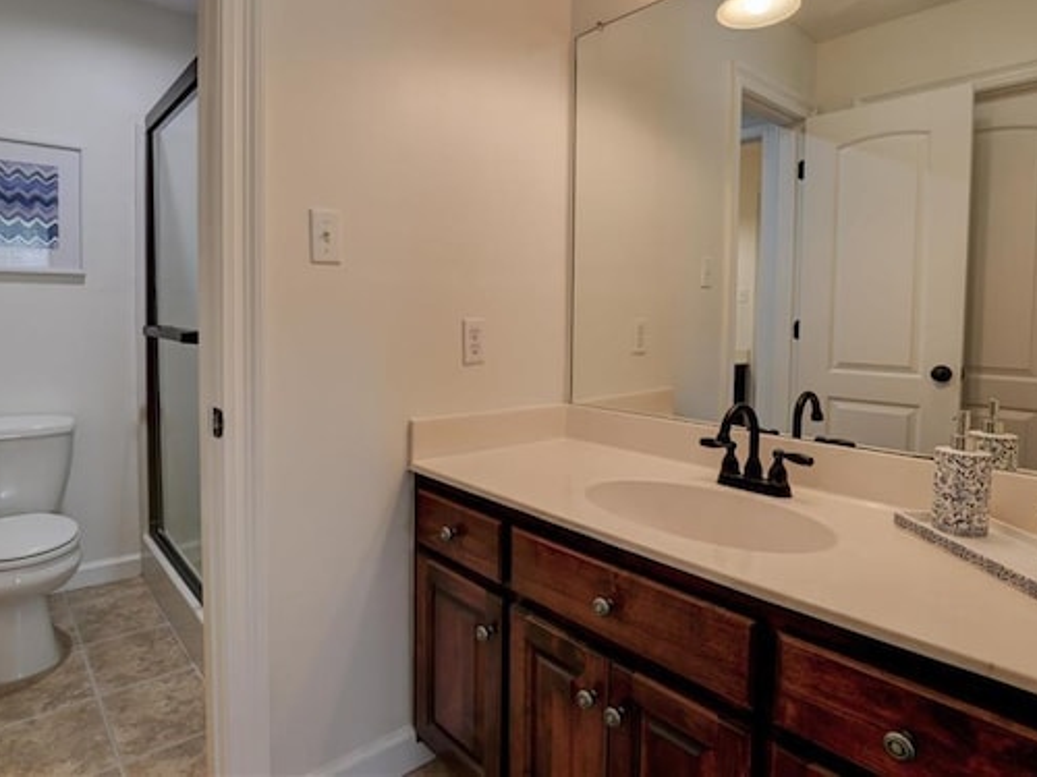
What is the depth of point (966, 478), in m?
0.96
